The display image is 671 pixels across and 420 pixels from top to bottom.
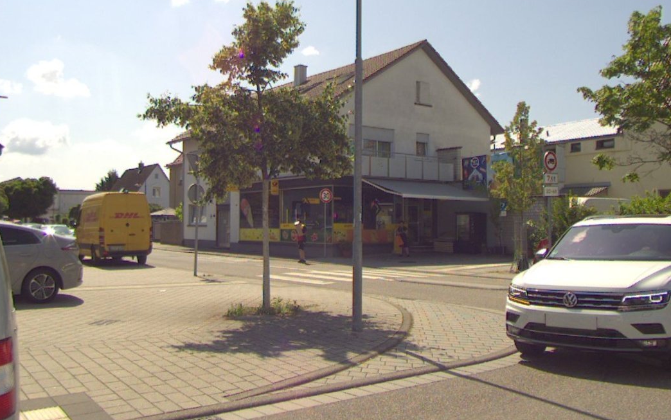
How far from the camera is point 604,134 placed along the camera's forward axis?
3969cm

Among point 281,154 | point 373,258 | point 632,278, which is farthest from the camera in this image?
point 373,258

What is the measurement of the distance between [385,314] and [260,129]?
3446mm

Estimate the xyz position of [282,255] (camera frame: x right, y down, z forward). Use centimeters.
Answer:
(-235, 190, 2758)

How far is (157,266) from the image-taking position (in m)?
20.2

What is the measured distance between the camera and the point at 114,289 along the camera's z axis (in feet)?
42.4

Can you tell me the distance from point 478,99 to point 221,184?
26673 mm

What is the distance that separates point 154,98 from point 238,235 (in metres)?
25.5

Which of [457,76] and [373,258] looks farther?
[457,76]

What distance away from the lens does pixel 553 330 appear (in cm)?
724

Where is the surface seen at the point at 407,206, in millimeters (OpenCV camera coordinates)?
(4404, -187, 39846)

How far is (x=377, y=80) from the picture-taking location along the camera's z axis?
30951mm

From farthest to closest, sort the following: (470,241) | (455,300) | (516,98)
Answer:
1. (470,241)
2. (516,98)
3. (455,300)

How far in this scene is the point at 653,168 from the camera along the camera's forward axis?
1469 inches

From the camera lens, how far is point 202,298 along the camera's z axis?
11.8 meters

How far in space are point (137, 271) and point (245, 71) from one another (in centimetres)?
932

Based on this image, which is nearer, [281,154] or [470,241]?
[281,154]

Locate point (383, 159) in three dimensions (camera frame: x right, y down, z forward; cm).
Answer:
(214, -222, 2939)

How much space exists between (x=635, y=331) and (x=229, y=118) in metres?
6.23

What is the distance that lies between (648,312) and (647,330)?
18cm

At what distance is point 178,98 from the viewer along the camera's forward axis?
9.45 m

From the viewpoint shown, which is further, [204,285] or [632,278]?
[204,285]

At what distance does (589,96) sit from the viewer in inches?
937
